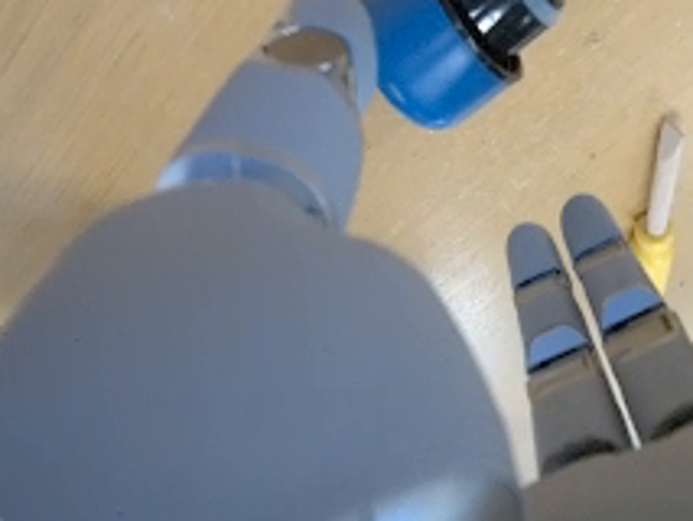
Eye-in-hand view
Where along the depth axis is the surface at column 535, row 187, counting from the camera?
Answer:
329 millimetres
Say whether the surface at column 379, row 219 sits closer to the lens than the surface at column 187, row 99 does.
Answer:
nope
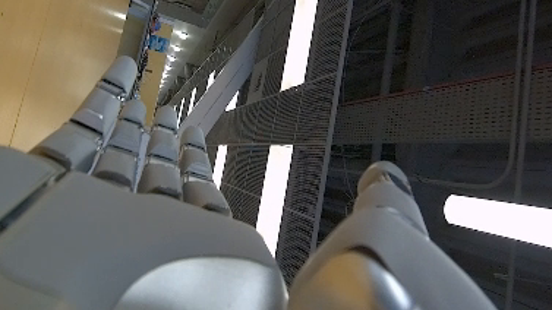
Where along the depth axis is the surface at column 479, row 15, counting from the camera?
Answer:
2457 millimetres
Say whether the surface at column 489, row 40 sits closer to the lens than the surface at column 546, row 161 does.
Answer:
nope
